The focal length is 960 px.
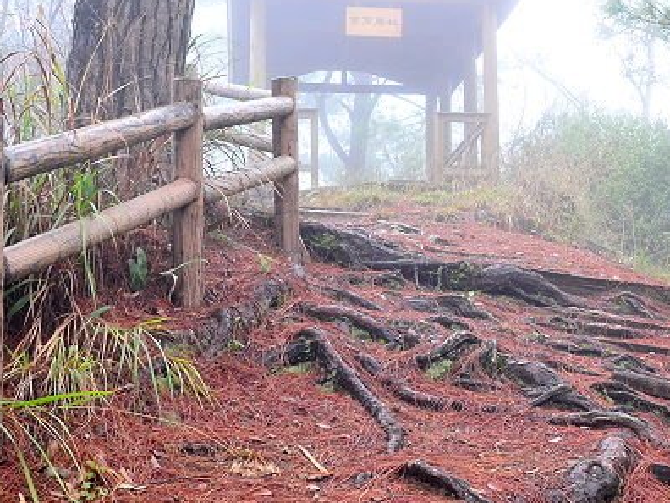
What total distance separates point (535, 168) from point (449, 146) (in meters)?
3.37

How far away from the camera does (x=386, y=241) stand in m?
7.02

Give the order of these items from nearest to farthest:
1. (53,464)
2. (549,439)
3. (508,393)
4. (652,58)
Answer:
(53,464) → (549,439) → (508,393) → (652,58)

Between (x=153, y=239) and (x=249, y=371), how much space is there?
2.71 feet

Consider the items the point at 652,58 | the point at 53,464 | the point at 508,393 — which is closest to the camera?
the point at 53,464

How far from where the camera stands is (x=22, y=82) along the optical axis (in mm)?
4655

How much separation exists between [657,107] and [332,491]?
89.0 ft

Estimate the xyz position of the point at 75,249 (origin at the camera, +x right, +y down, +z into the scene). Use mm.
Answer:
(-988, -5, 3830)

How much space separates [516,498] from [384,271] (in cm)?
328

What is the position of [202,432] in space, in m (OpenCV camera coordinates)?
(-0.49, 0.68, 3.70)

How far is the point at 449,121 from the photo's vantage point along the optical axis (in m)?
14.1

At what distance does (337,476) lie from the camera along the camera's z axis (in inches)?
133

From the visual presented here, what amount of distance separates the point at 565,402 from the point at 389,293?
5.71 ft

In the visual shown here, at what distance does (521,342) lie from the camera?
17.6 ft

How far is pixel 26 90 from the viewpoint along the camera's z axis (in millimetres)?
4529

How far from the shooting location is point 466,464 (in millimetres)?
3425

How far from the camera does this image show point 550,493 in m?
3.17

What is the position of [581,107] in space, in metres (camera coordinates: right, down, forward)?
(3.51, -2.06, 13.37)

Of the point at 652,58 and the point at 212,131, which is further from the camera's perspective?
the point at 652,58

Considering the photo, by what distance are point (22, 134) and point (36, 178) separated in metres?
0.43

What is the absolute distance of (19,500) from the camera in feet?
10.1

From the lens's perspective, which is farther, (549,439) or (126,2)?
(126,2)

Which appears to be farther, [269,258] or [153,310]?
[269,258]
